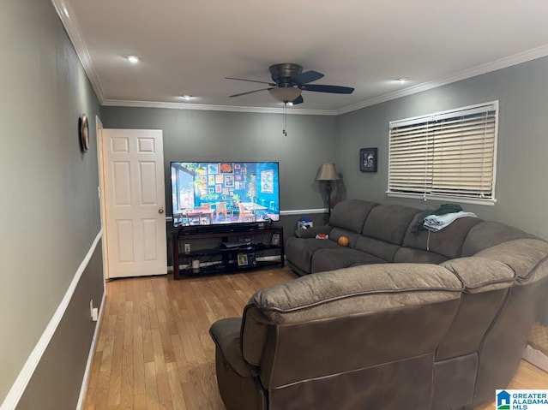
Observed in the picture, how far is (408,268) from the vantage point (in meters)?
1.62

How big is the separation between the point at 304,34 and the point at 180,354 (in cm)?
263

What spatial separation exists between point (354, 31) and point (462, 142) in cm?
189

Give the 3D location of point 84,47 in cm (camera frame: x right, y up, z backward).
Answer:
(-145, 121, -281)

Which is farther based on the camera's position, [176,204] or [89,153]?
[176,204]

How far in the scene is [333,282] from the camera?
1.47 meters

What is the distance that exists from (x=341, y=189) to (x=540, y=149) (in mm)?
3158

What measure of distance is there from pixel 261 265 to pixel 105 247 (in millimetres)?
2158

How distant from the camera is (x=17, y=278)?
4.02 ft

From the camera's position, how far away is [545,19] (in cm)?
238

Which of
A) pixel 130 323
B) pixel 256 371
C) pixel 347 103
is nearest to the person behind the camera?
pixel 256 371

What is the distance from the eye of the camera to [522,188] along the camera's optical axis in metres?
3.19

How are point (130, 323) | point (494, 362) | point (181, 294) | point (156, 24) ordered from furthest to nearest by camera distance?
point (181, 294)
point (130, 323)
point (156, 24)
point (494, 362)

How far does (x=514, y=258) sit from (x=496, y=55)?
6.92 ft

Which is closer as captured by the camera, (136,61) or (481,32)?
(481,32)

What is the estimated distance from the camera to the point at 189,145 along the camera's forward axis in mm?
5295

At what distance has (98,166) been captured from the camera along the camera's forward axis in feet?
13.2

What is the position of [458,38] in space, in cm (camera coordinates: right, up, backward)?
(137, 123, -271)

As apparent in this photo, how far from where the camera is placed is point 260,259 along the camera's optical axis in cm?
572

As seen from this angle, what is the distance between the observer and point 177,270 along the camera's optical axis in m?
4.91

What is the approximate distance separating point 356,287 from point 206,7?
5.93 feet

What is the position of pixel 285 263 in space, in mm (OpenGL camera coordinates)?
(174, -904, -5675)

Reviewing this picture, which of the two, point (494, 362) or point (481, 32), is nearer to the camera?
point (494, 362)
